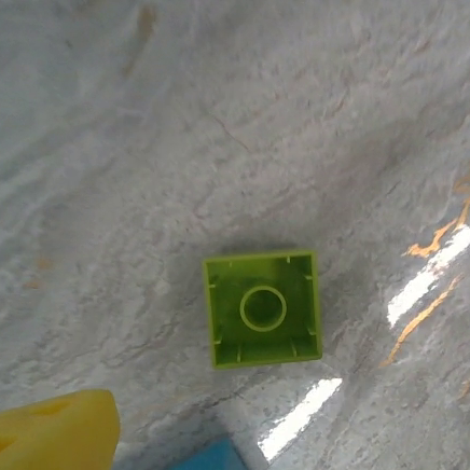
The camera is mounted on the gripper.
<question>What's the sideways correction so the jaws line up with the small square lime green brick, in cm? Return JSON. Count right as positive.</question>
<answer>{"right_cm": -1.1}</answer>
<question>Forward distance along the tool axis, fingertips to the small square lime green brick, in cm? Return JSON.</question>
<answer>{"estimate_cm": 3.9}</answer>
